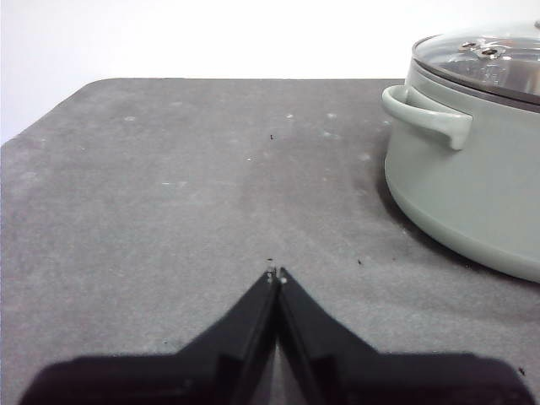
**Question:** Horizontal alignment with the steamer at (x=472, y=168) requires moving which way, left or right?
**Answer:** To reach the steamer at (x=472, y=168), the hand has to go right.

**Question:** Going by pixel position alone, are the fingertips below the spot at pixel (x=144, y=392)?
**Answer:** No.

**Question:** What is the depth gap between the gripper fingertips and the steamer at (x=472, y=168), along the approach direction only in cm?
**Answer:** The gripper's remaining advance to be level with the steamer at (x=472, y=168) is 13.5 cm.

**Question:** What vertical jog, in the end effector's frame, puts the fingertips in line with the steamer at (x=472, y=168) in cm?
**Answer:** In the wrist camera image, the vertical offset of the steamer at (x=472, y=168) from the gripper's pointing line is 0.3 cm up.

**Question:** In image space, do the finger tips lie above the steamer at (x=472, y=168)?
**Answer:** No.

